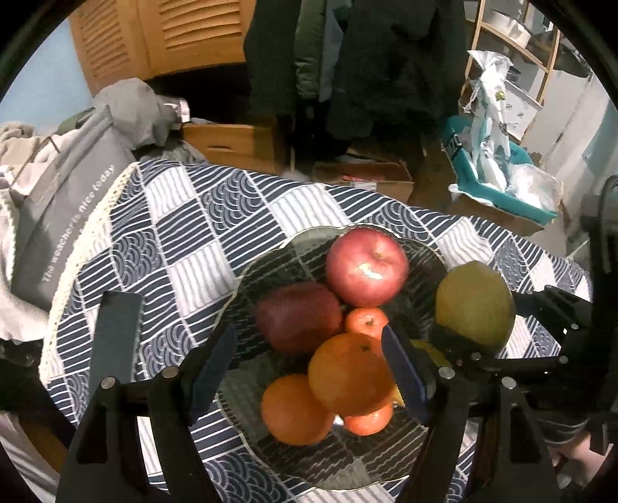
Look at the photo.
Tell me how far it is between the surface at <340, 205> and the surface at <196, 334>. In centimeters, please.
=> about 21.8 cm
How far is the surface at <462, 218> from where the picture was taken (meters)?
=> about 0.263 m
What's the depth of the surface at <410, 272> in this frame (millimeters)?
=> about 236 mm
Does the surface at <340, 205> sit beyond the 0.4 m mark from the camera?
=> no
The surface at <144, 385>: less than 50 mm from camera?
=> no
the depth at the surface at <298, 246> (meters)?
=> about 0.257 m
